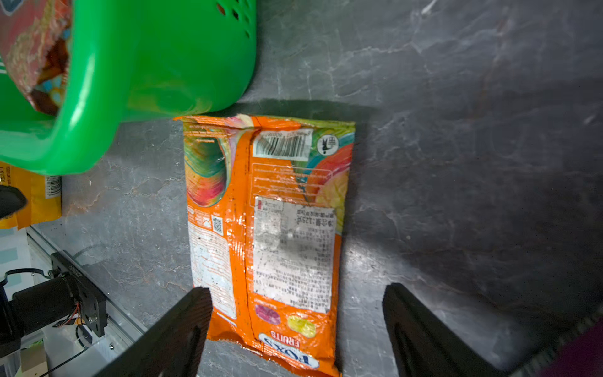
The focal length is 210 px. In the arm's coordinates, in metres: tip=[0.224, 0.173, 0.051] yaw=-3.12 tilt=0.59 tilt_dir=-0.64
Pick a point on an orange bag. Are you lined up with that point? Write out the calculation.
Orange bag: at (268, 168)
Spot straight below the gripper: (322, 273)
Offset right in the image ≈ -0.031 m
Offset up in the image ≈ 0.056 m
Image right, in the arm's axes = (cos(yaw), sin(yaw)) = (cos(-3.12), sin(-3.12)) = (-1.000, -0.022)
Image up, in the arm's axes = (-sin(yaw), cos(yaw)) = (0.022, -1.000)
Move = offset right × image right + offset up × image up = -0.031 × (-1.000, -0.022) + 0.056 × (0.022, -1.000) = (0.032, -0.055) m
New position = tip + move = (0.224, 0.173) + (0.032, -0.055) = (0.256, 0.118) m
Distance to move = √(0.032² + (-0.055)²) = 0.064 m
Lined up (within 0.02 m)? 0.064 ≥ 0.02, so no
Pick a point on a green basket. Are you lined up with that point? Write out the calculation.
Green basket: at (164, 58)
Spot straight below the gripper: (322, 273)
Offset right in the image ≈ -0.048 m
Offset up in the image ≈ 0.097 m
Image right, in the arm's axes = (cos(yaw), sin(yaw)) = (cos(-3.12), sin(-3.12)) = (-1.000, -0.022)
Image up, in the arm's axes = (-sin(yaw), cos(yaw)) = (0.022, -1.000)
Move = offset right × image right + offset up × image up = -0.048 × (-1.000, -0.022) + 0.097 × (0.022, -1.000) = (0.050, -0.096) m
New position = tip + move = (0.224, 0.173) + (0.050, -0.096) = (0.274, 0.077) m
Distance to move = √(0.050² + (-0.096)²) = 0.108 m
Lined up (within 0.02 m)? 0.108 ≥ 0.02, so no
